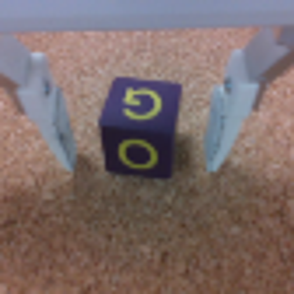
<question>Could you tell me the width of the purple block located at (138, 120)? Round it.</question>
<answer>0.03m</answer>
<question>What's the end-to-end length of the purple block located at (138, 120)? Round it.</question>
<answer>0.05m</answer>
